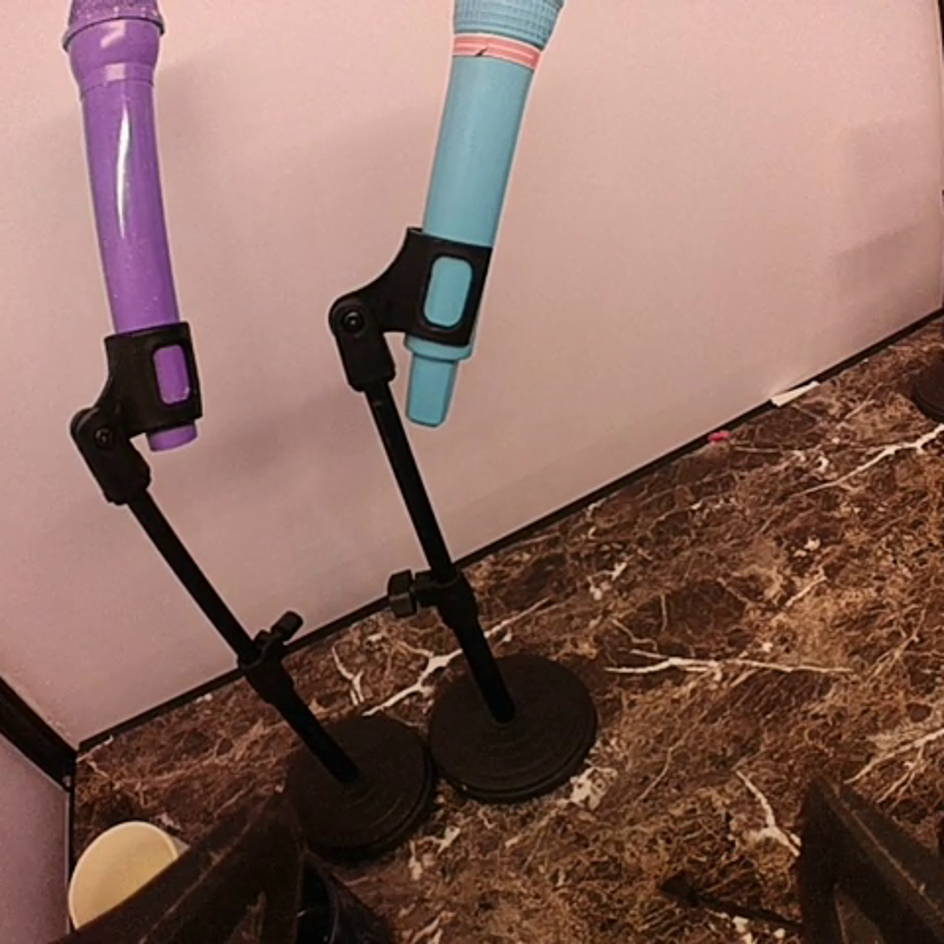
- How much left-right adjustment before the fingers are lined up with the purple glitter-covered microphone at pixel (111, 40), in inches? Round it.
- Left: 7in
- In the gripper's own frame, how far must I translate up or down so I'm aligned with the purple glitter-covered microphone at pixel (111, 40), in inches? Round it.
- Up: 7in
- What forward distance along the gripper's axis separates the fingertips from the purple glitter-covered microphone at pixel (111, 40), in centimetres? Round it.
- Approx. 21cm
